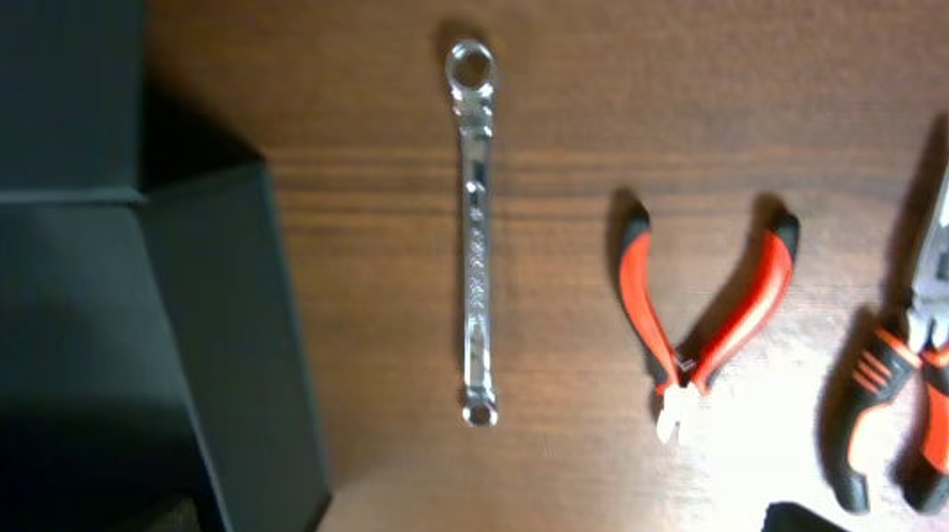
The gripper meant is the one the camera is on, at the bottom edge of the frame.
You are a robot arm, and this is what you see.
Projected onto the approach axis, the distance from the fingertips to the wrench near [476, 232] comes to 163 mm.
